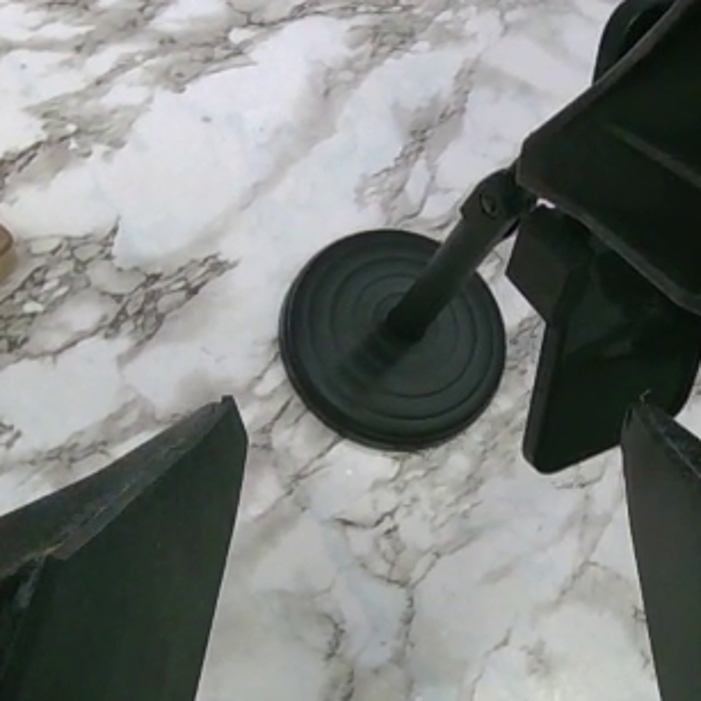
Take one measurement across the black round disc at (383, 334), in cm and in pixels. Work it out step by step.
Actual span ≈ 11.1 cm
Edge pixels: (302, 271), (481, 412)
Span in the image = √((481 - 302)² + (412 - 271)²) = 228 px
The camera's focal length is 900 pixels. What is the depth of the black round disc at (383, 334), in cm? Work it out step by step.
Distance from the camera = focal length · actual span / span in the image = 900 · 11.1 / 228 = 43.8 cm
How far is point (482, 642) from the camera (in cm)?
40.3
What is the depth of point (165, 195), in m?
0.434
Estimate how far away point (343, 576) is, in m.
0.393
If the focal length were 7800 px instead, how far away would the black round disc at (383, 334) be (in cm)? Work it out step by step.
Distance from the camera = focal length · actual span / span in the image = 7800 · 11.1 / 228 = 379.7 cm
